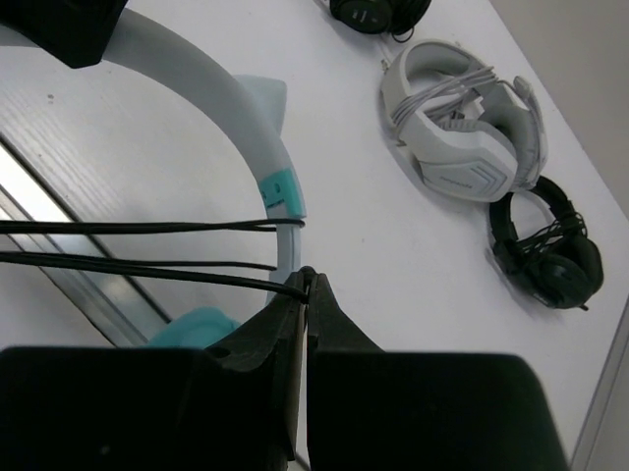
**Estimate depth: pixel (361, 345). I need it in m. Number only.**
0.080

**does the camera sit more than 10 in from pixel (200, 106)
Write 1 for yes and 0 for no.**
0

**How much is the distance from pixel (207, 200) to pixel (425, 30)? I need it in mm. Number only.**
410

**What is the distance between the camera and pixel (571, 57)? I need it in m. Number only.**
0.618

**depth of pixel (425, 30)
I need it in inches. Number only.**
21.5

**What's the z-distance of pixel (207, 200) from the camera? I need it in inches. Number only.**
13.7

